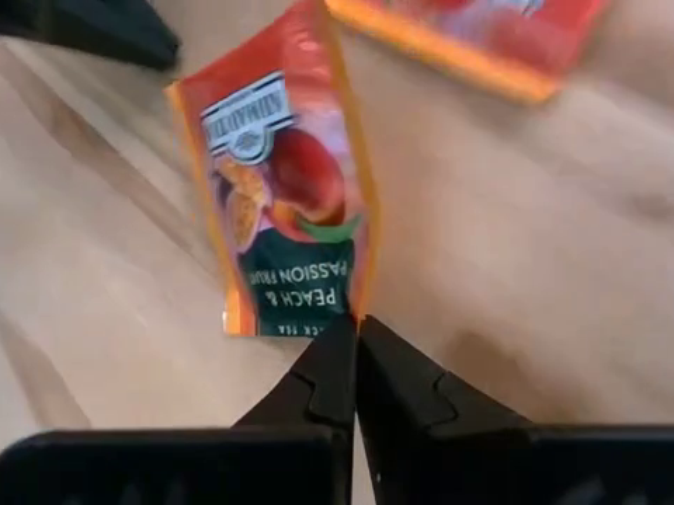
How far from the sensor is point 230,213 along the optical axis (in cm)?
13.6

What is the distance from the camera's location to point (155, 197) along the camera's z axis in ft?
0.534

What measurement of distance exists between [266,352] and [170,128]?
8.6cm

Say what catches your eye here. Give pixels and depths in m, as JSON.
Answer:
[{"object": "orange tea sachet", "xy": [278, 183], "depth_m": 0.124}]

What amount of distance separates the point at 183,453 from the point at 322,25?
0.103 metres

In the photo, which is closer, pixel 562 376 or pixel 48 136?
pixel 562 376

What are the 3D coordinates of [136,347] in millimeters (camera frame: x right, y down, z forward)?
(-75, 35, 167)

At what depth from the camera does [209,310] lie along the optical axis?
15.0cm

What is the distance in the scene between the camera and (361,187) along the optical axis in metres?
0.115

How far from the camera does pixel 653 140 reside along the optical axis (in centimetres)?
9.5

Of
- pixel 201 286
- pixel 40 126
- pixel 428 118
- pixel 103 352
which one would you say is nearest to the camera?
pixel 428 118

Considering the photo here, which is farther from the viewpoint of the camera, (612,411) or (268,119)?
(268,119)

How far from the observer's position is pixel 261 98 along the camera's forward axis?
0.120 m

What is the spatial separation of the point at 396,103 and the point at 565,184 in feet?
0.150

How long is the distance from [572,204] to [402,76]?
52 millimetres

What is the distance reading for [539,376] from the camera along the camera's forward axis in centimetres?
10.4

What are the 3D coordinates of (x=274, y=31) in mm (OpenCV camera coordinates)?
(-16, -55, 113)

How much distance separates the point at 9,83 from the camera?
0.693 ft
